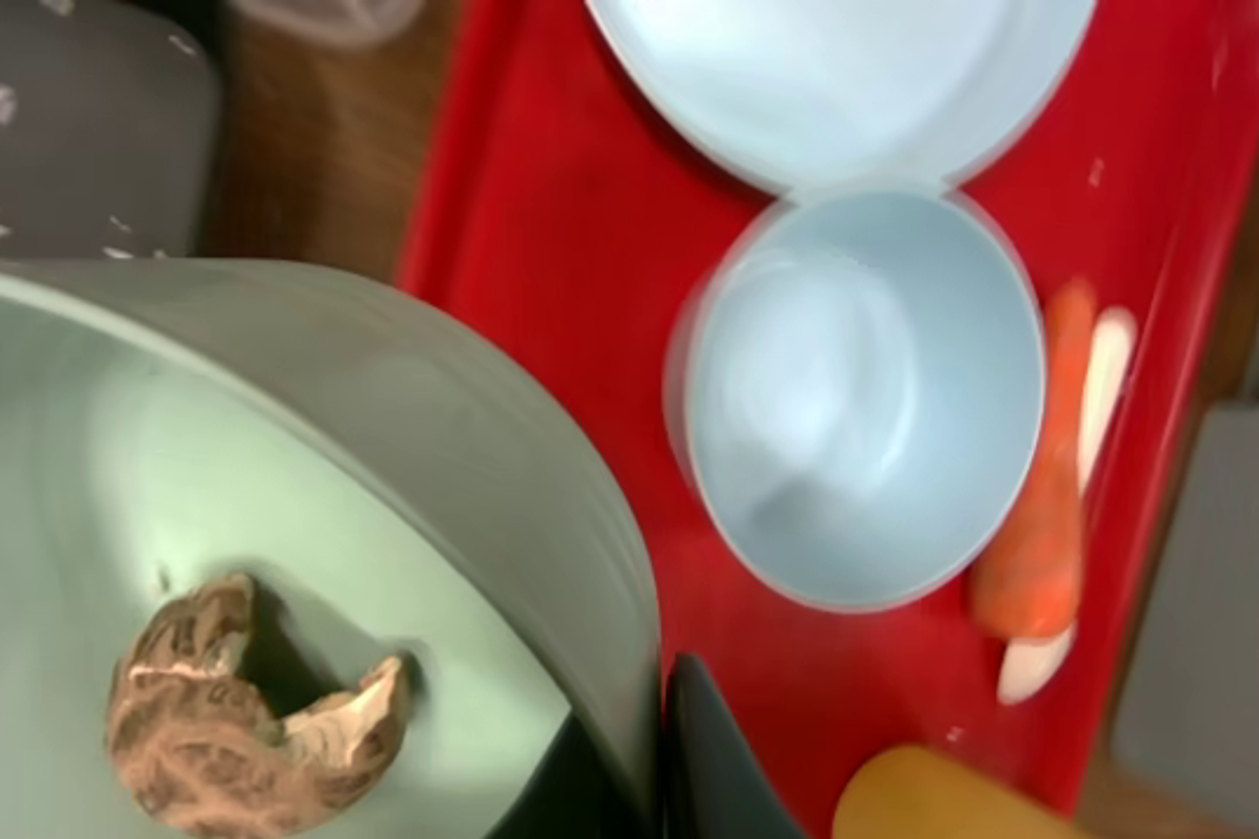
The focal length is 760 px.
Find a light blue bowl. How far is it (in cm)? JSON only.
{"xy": [861, 371], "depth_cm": 26.3}
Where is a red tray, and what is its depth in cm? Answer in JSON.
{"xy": [580, 219], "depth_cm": 22.3}
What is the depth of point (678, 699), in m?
0.08
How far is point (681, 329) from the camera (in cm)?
23.9
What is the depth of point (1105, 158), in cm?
29.3
